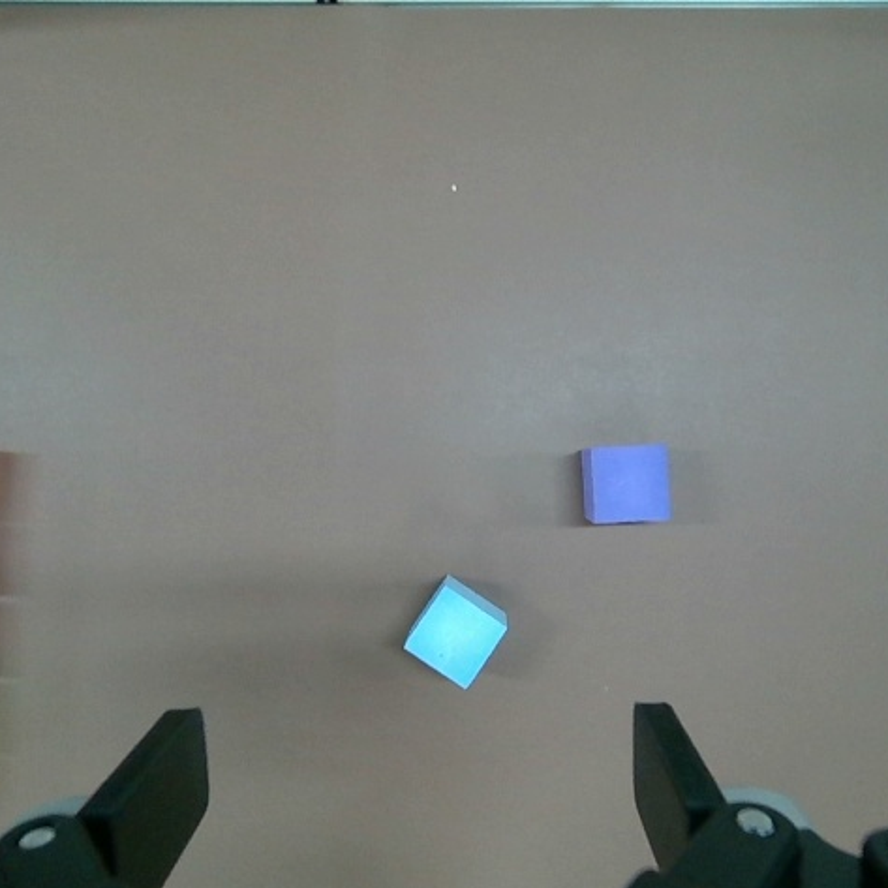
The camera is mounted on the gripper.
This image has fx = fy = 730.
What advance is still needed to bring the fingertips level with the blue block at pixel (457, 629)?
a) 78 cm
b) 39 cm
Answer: b) 39 cm
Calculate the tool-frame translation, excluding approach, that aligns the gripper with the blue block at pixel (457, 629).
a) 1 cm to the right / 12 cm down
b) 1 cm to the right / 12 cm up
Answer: a) 1 cm to the right / 12 cm down
